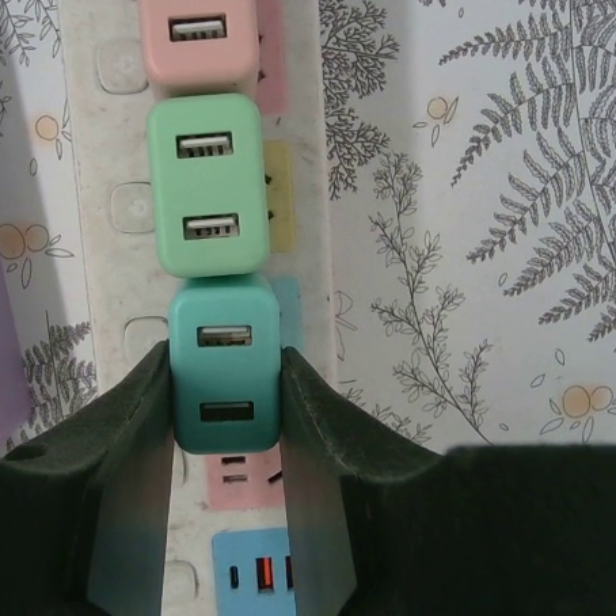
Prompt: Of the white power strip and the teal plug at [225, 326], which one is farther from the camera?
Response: white power strip

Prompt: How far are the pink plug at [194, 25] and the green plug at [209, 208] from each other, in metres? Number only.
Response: 0.040

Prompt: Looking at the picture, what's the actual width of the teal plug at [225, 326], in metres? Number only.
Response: 0.025

